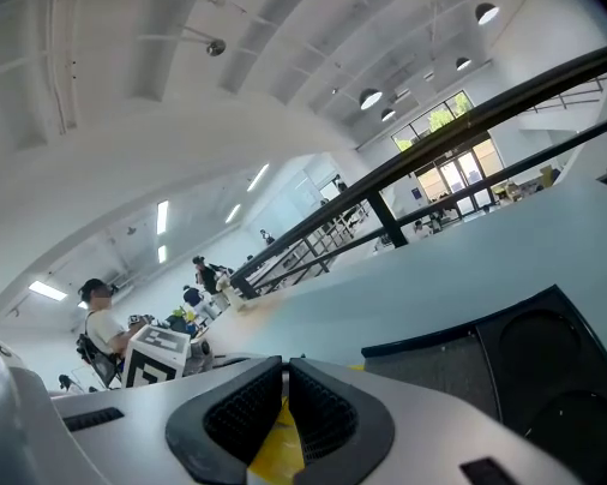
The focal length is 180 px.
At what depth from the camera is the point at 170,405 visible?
4.1 cm

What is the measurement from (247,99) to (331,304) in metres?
4.119

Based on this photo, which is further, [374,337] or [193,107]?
[193,107]

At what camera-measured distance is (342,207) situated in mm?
840

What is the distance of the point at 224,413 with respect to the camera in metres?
0.050

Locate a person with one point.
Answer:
[98,318]

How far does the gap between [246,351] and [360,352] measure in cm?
50.7

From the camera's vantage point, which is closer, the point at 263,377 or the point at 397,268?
the point at 263,377

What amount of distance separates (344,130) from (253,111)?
369.1 centimetres

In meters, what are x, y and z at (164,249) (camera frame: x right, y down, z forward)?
(-3.767, 0.085, 4.176)

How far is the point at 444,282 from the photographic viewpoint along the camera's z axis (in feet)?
1.127

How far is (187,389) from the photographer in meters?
0.053

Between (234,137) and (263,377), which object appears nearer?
(263,377)

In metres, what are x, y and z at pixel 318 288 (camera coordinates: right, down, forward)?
(0.069, 0.204, 0.789)

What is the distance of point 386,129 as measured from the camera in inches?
215.54

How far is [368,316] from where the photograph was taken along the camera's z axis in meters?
0.414

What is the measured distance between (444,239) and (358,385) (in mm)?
594

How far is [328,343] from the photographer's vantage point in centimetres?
40.7
